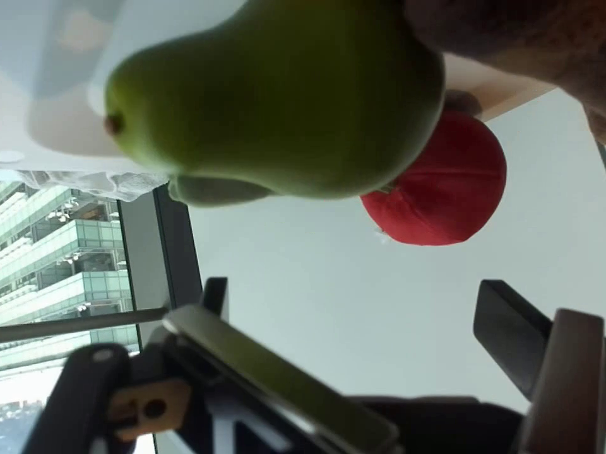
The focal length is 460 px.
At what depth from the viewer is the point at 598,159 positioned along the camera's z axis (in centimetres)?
85.3

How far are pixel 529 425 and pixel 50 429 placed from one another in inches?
3.24

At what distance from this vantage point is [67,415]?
0.080 m

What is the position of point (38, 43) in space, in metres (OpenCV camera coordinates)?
(-0.072, -0.050, 0.122)

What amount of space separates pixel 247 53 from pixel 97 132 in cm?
11.0

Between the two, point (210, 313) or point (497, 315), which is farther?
point (497, 315)

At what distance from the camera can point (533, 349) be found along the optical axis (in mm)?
134

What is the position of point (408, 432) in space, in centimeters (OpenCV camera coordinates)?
(1.8, 3.6, 8.3)

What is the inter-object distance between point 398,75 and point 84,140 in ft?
0.468

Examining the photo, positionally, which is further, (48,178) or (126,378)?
(48,178)

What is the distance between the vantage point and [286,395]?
8.4 centimetres

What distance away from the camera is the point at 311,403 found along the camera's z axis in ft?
0.271

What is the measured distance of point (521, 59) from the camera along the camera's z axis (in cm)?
10.5

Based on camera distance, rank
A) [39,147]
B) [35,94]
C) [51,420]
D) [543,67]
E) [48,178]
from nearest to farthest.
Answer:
[51,420] → [543,67] → [35,94] → [39,147] → [48,178]

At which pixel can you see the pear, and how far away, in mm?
(277, 101), 116 mm

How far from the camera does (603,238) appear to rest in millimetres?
859

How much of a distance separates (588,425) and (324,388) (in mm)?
44

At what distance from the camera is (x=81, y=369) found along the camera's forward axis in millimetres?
93

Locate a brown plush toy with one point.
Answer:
[567,57]
